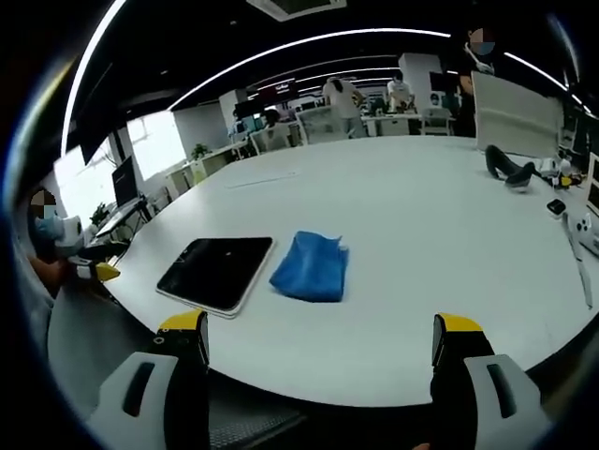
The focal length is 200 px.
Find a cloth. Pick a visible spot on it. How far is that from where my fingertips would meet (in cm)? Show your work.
Where the fingertips would meet: at (326, 308), depth ≈ 12.8 cm
Cloth: at (312, 265), depth ≈ 25.3 cm
Forward = object depth - fingertip depth = 25.3 - 12.8 = 12.5 cm
Right of the fingertips ≈ -0.8 cm
Down from the fingertips ≈ -0.6 cm
Distance = sqrt(forward^2 + right^2 + down^2) = sqrt(12.5^2 + (-0.8)^2 + (-0.6)^2) = 12.5 cm
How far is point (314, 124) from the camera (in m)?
1.859
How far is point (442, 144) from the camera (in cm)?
69.7
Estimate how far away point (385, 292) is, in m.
0.209
